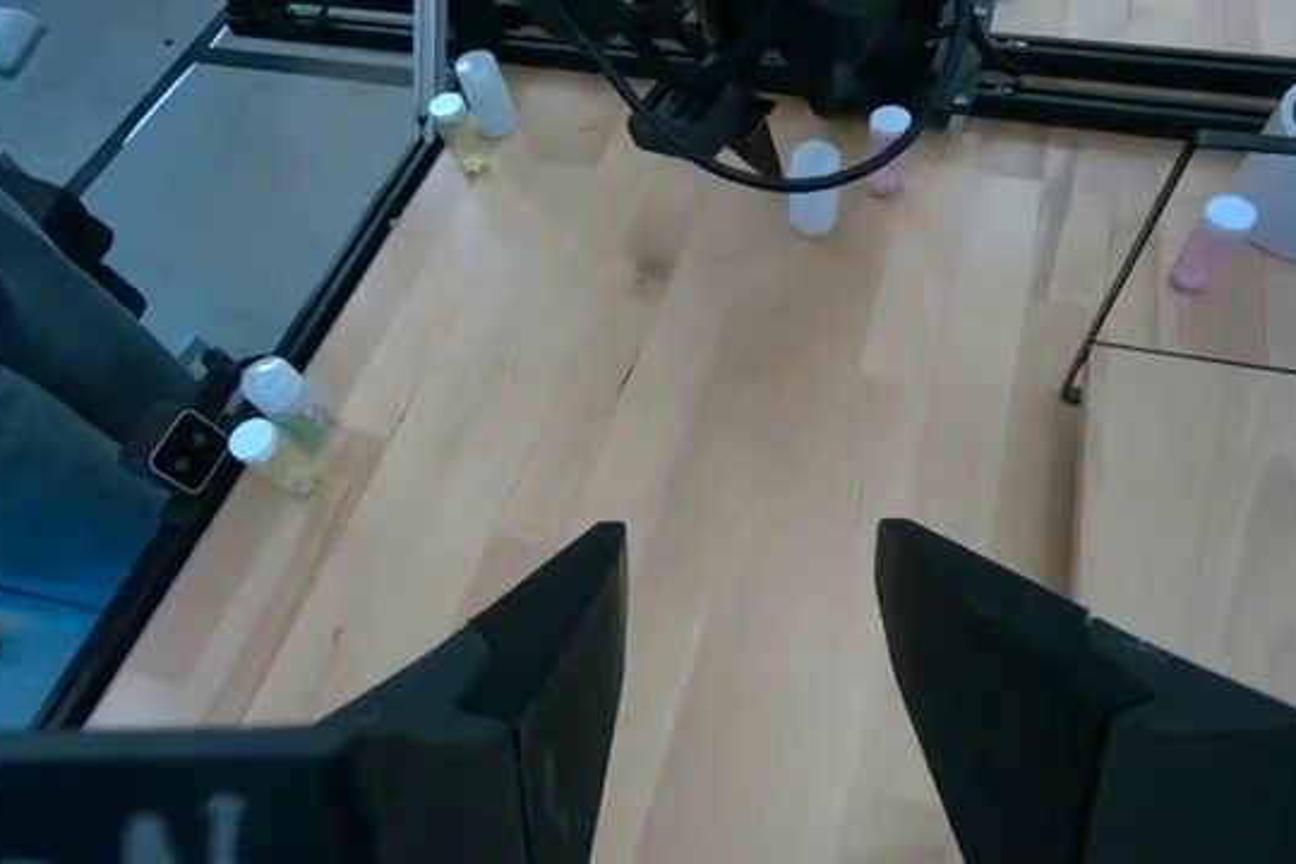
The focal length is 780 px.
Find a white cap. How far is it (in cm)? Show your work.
Location: (270, 382)
Endpoints: (252, 364), (294, 407)
Apparent size = √((294 − 252)² + (407 − 364)²) = 60 px
Real size ≈ 3.7 cm
Distance = focal length × real size / apparent size = 780 × 3.7 / 60 = 48.1 cm
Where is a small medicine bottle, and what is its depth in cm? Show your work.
Location: (466, 145)
Endpoints: (439, 95), (480, 171)
Apparent size = √((480 − 439)² + (171 − 95)²) = 86 px
Real size ≈ 6.6 cm
Distance = focal length × real size / apparent size = 780 × 6.6 / 86 = 59.9 cm
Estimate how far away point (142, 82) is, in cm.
214.6
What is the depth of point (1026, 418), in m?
0.468
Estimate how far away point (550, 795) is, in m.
0.066
